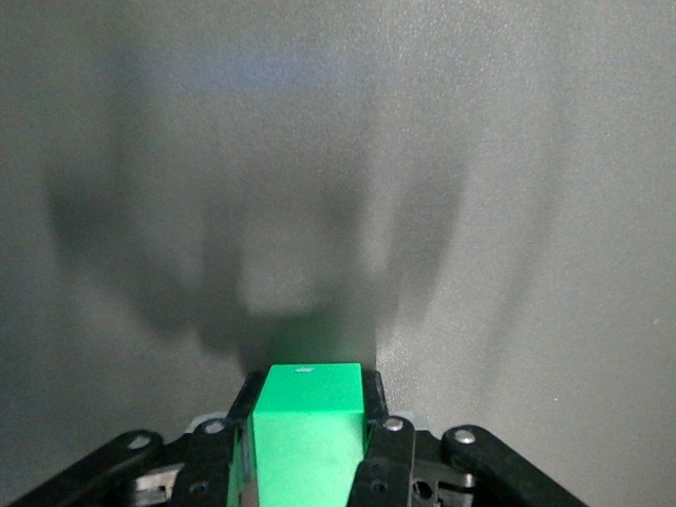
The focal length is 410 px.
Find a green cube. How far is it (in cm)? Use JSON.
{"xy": [308, 412], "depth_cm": 12.1}
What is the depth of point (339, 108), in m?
0.129
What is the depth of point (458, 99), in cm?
12.9
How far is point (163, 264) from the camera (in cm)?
14.3
